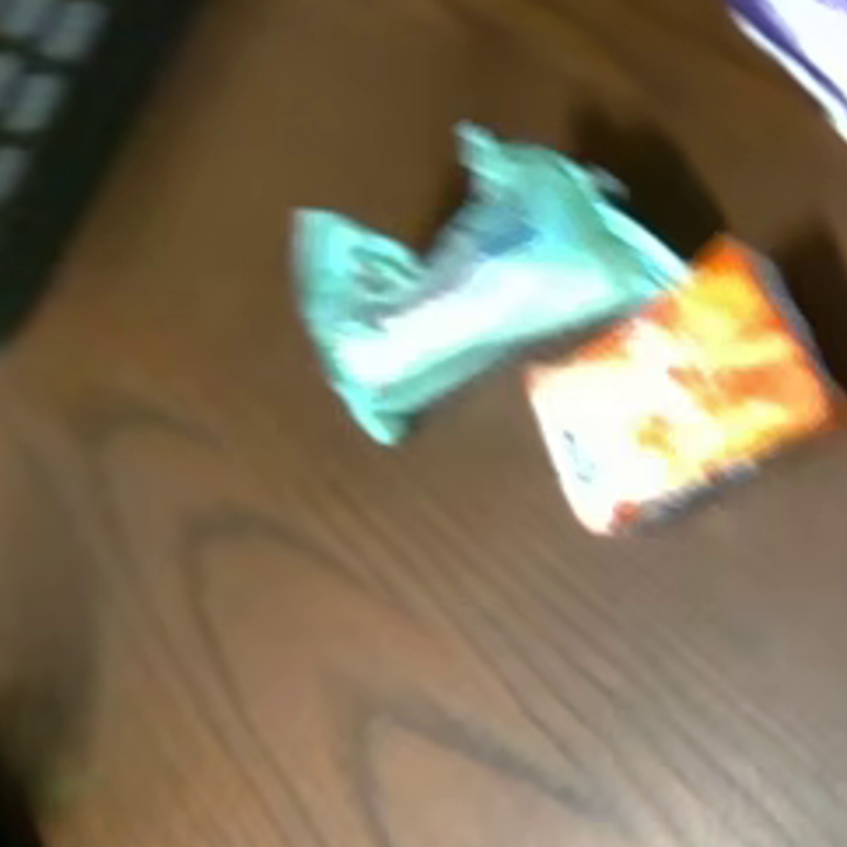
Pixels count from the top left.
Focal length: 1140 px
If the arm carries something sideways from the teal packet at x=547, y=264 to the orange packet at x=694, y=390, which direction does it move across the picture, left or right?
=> right
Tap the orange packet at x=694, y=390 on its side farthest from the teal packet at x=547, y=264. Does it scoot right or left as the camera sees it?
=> left
